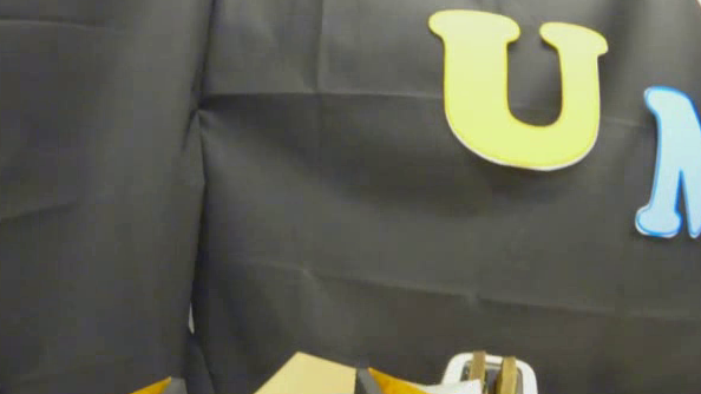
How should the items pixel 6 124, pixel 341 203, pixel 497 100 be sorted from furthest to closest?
pixel 341 203 → pixel 497 100 → pixel 6 124

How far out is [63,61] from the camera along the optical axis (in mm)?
508

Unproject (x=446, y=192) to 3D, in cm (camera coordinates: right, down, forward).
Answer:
(18.3, -1.0, 69.8)

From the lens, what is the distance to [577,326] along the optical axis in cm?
62.2

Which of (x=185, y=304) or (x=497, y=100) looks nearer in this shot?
(x=497, y=100)

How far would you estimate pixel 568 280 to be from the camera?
63.2cm

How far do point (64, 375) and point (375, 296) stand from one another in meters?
0.70

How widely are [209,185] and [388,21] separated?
0.59 m

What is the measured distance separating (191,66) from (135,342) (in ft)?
2.49

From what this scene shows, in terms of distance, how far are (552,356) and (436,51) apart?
0.73 metres

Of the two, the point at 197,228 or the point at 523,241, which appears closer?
the point at 523,241

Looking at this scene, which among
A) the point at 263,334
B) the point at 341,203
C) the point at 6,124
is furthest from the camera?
the point at 263,334

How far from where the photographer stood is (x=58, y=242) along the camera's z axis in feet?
1.77

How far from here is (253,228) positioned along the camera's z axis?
82.4 cm

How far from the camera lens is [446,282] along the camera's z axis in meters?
0.72

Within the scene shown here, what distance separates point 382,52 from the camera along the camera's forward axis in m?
0.71

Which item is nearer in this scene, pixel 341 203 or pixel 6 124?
pixel 6 124

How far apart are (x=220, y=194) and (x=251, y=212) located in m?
0.10

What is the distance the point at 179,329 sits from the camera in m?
0.82

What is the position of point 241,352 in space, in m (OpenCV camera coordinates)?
(-0.273, 0.466, 0.884)

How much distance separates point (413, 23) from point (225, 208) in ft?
2.06

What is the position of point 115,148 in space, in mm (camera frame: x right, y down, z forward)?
(-462, -120, 640)

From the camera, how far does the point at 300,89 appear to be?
2.527ft
